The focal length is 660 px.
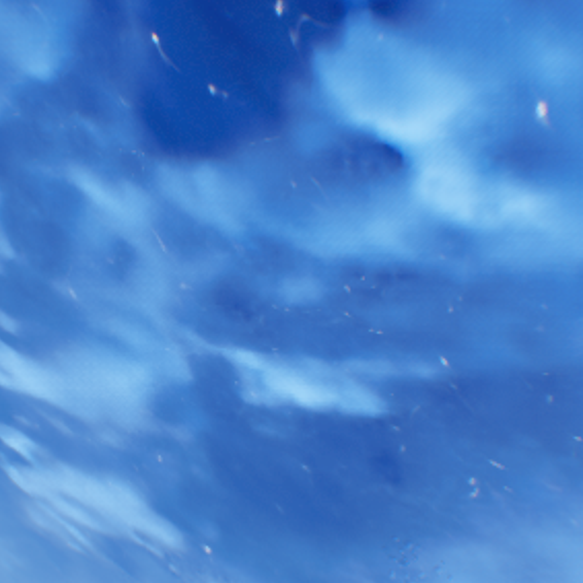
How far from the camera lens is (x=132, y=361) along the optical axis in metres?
10.6

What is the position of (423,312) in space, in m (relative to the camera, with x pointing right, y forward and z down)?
(1.42, 8.05, 0.29)

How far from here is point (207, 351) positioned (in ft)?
32.1

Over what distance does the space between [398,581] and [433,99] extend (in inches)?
290

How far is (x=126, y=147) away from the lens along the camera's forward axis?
28.1 feet

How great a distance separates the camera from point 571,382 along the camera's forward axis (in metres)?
7.76

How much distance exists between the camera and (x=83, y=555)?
14.9 meters

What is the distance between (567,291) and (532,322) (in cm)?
49

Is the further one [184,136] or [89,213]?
[89,213]

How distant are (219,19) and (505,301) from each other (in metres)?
4.25

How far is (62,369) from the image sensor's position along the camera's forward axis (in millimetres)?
11532

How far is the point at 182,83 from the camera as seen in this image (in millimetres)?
7839

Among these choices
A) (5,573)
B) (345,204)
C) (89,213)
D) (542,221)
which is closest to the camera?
(542,221)

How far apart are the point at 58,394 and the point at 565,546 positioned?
8.58m

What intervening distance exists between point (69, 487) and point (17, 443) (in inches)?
60.2

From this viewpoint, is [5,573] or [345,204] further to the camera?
[5,573]

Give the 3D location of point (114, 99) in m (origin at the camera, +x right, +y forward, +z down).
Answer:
(-2.27, 8.30, -2.36)

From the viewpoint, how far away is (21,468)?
46.4ft

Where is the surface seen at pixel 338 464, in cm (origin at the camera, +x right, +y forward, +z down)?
(63, 979, 259)

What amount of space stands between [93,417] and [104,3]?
719 cm

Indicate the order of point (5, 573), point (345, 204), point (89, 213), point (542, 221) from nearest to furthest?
point (542, 221) < point (345, 204) < point (89, 213) < point (5, 573)

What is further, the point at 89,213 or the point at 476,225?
the point at 89,213

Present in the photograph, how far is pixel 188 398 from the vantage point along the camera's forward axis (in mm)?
10469
